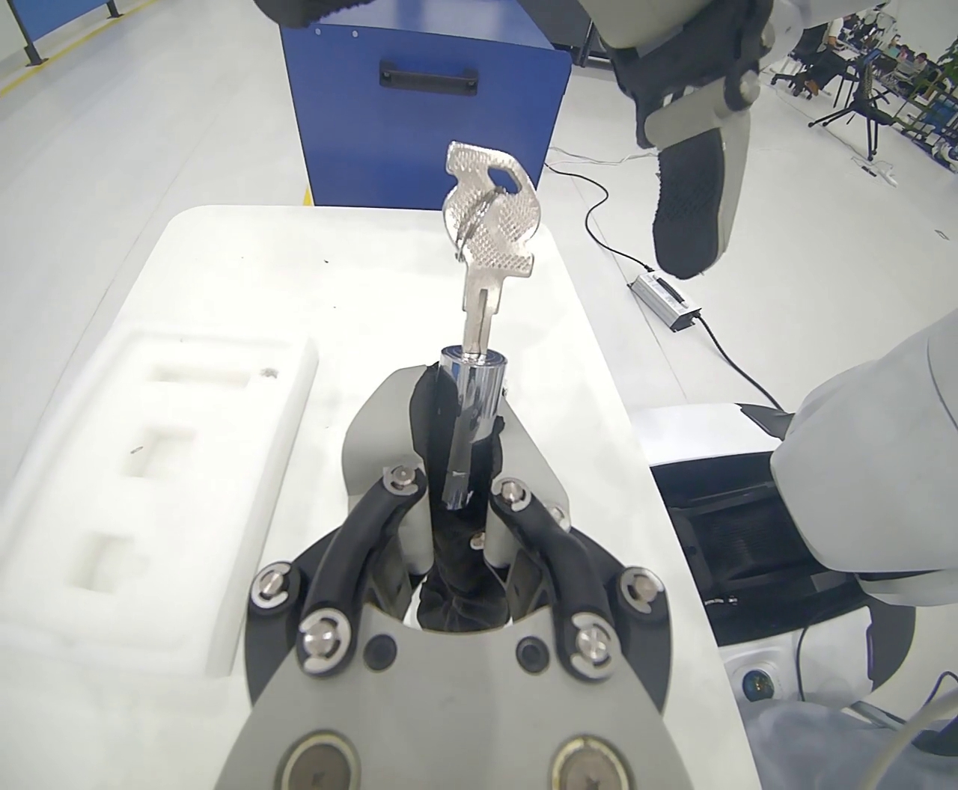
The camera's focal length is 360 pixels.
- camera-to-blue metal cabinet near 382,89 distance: 503 mm.
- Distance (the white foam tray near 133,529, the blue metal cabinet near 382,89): 623 mm.
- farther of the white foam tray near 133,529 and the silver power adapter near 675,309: The silver power adapter.
